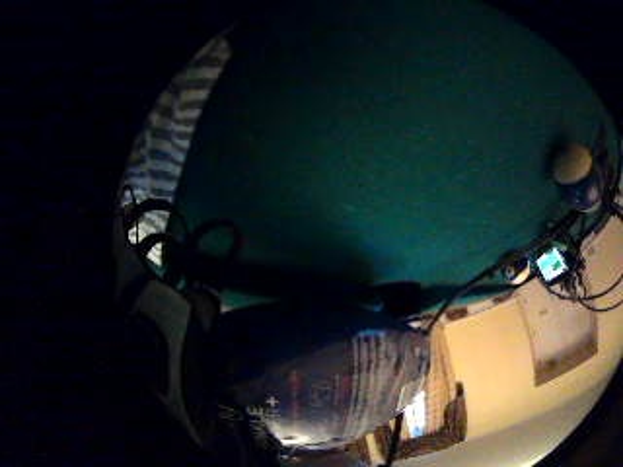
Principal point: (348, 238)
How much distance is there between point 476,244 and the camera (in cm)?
13.3

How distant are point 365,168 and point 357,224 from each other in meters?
0.042

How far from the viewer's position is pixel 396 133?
52mm

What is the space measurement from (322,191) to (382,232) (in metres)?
0.055

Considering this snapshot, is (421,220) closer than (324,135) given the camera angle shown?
No

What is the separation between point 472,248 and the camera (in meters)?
0.140

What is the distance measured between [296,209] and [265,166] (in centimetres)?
3.2

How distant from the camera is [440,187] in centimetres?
7.5

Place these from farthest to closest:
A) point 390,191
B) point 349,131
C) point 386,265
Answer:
point 386,265 → point 390,191 → point 349,131

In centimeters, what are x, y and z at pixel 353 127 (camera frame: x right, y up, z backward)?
(0.2, 4.5, -5.0)

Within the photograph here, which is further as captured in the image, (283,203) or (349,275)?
(349,275)

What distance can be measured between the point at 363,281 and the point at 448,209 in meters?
0.137

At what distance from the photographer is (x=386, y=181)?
0.073 metres

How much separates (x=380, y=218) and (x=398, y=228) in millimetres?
19

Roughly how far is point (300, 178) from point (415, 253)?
0.124 meters

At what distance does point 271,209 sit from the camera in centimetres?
8.5

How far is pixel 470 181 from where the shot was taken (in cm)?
6.9

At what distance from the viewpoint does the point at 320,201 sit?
0.083 m

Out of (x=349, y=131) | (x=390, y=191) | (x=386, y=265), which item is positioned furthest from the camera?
(x=386, y=265)

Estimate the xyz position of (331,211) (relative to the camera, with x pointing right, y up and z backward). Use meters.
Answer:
(-0.010, 0.017, -0.090)

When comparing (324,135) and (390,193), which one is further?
(390,193)

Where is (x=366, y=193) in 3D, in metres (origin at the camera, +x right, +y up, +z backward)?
(0.010, 0.025, -0.079)

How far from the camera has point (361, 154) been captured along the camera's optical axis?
0.061 m
